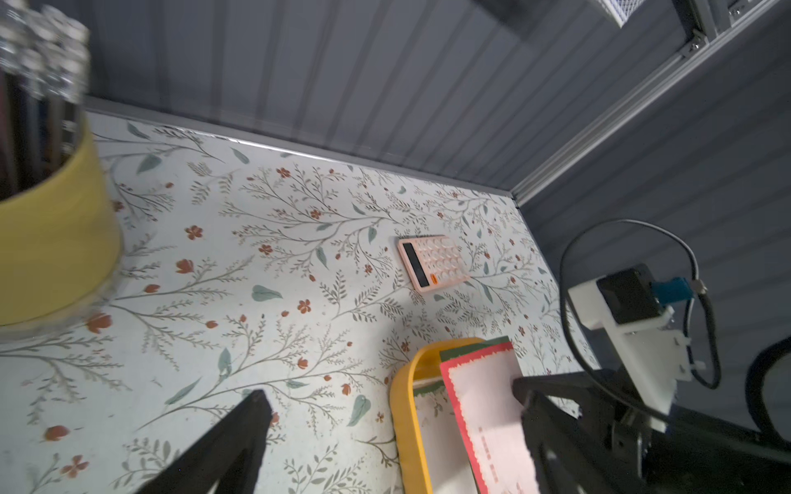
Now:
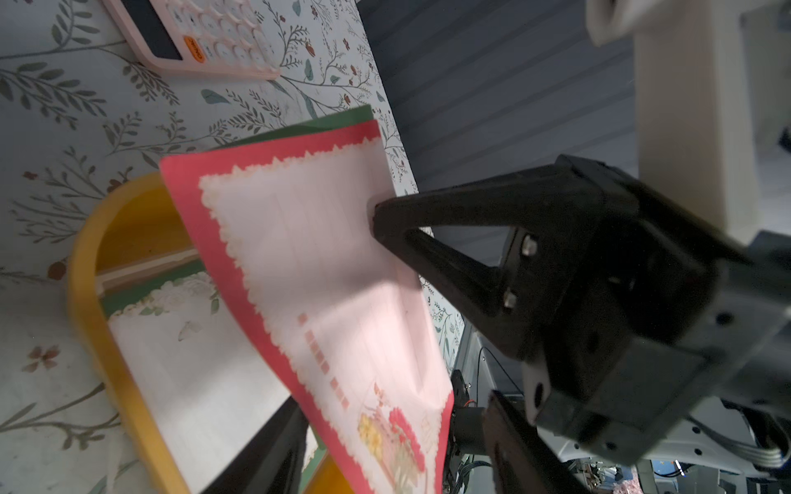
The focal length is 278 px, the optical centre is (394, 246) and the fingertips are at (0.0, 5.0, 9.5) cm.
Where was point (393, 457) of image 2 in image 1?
out of view
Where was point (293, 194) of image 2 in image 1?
[477, 374]
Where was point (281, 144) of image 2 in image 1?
[473, 354]
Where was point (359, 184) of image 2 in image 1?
[505, 369]
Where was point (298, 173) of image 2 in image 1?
[478, 365]
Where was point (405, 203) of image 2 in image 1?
[526, 380]
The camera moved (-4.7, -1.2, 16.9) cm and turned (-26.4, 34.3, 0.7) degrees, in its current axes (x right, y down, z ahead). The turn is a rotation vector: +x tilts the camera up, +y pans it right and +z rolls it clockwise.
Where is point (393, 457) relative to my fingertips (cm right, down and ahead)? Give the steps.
Same point in image 1: out of view, so can't triangulate
Depth ≈ 11.8 cm
Right of the camera ≈ -0.1 cm
Down from the camera ≈ 8.4 cm
Offset = (right, down, depth) − fingertips = (-0.1, 8.4, 11.8) − (0.0, 5.0, 9.5) = (-0.1, 3.4, 2.3) cm
Is that point where the fingertips would close? no
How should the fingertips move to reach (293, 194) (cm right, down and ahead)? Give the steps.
Same point in image 1: (477, 374)
Lens distortion: small, but non-square pixels can throw off triangulation
Depth ≈ 9.0 cm
Right of the camera = (x − centre x) × depth ÷ focal length = (293 − 394) × 9.0 ÷ 278 = -3.3 cm
Down from the camera = (y − centre y) × depth ÷ focal length = (194 − 246) × 9.0 ÷ 278 = -1.7 cm
Offset = (right, down, depth) − fingertips = (-3.3, -1.7, 9.0) − (0.0, 5.0, 9.5) = (-3.3, -6.7, -0.5) cm
Is that point where the fingertips would close? no
